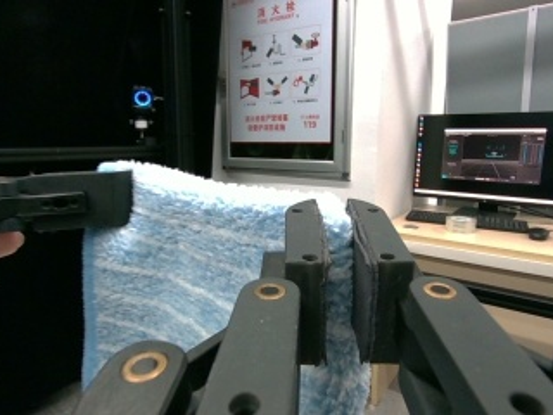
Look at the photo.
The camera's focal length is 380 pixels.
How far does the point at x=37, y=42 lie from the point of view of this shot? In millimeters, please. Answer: 1156
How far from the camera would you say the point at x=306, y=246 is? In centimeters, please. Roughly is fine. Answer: 8
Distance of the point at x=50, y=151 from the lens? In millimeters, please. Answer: 1188
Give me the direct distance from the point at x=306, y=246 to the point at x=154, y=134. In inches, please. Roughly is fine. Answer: 59
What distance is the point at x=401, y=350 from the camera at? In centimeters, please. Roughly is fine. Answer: 8
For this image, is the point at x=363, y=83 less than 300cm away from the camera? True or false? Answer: True.
